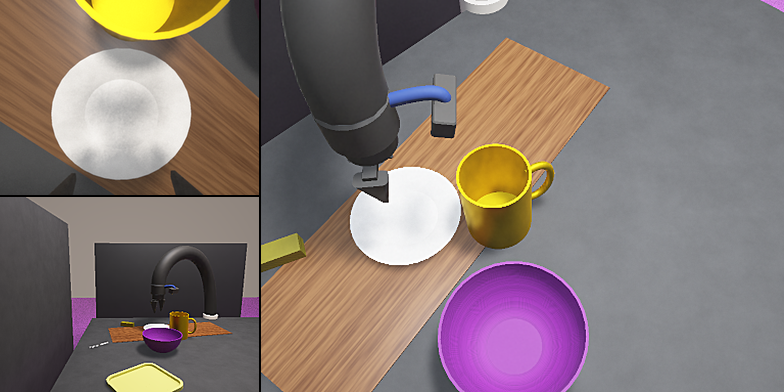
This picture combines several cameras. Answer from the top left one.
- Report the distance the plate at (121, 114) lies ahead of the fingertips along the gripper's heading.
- That'd be 9.5 cm.
